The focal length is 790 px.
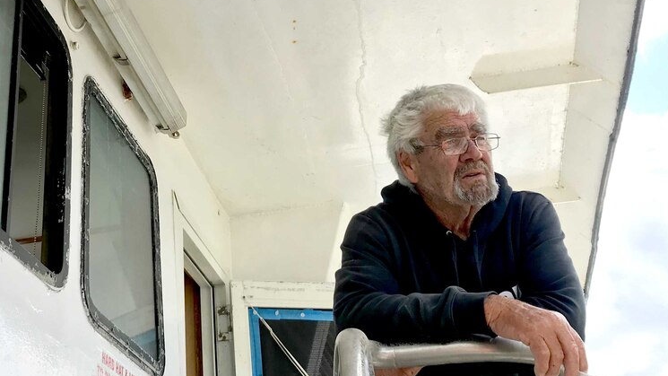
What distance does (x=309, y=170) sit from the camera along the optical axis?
11.9ft

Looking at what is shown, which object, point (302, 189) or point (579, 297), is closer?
point (579, 297)

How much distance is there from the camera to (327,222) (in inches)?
153

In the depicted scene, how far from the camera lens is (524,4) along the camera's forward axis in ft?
8.97

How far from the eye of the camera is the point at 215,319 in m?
3.58

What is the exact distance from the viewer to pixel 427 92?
1761mm

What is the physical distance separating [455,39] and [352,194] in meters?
1.19

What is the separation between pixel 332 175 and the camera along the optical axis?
368 centimetres

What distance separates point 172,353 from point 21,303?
1.15m

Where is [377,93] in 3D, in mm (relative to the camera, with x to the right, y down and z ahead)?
(170, -372, 3133)

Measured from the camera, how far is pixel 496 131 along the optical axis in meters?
3.48

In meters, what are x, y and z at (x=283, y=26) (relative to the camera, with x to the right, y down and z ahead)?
(-0.17, -0.56, 2.74)

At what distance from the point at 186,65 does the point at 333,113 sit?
2.19 ft

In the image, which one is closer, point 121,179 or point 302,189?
point 121,179

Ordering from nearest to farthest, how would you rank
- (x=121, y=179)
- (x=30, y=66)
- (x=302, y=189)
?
(x=30, y=66) < (x=121, y=179) < (x=302, y=189)

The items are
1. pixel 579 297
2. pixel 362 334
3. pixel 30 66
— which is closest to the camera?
pixel 362 334

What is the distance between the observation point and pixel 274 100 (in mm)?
3117

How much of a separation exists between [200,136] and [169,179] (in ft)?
1.18

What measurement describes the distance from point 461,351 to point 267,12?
1.80m

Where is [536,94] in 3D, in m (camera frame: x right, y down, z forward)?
(0.81, -0.37, 3.20)

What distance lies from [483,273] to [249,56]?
1.63 m

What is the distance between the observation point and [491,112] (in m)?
3.32

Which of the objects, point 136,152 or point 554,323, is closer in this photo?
point 554,323
